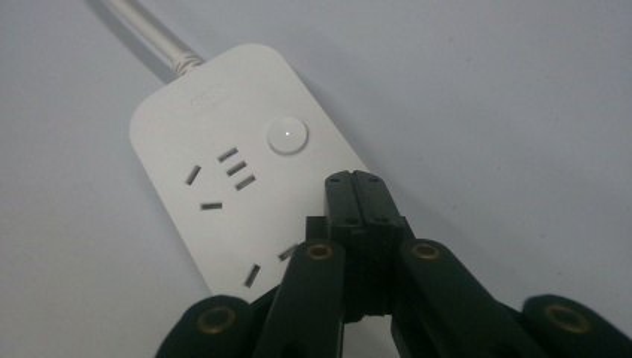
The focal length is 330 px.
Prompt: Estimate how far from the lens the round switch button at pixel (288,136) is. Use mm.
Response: 118 mm or so.

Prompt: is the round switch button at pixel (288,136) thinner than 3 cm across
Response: yes

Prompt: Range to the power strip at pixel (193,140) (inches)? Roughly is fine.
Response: 5 in or so.

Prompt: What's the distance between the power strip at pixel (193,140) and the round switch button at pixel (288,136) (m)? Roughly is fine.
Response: That's roughly 0.04 m.

